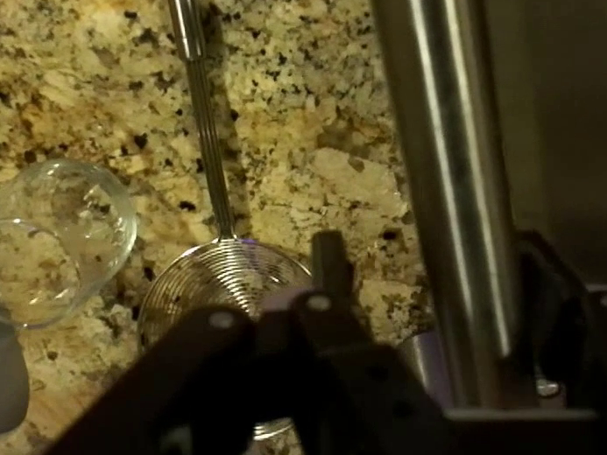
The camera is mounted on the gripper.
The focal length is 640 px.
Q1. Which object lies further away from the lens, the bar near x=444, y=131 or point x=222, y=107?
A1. point x=222, y=107

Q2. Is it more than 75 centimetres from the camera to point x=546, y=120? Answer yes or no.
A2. no

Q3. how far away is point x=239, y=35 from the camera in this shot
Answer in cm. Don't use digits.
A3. forty centimetres

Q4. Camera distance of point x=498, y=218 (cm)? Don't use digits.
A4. fourteen centimetres

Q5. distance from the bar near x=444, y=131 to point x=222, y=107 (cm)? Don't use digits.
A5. thirty centimetres

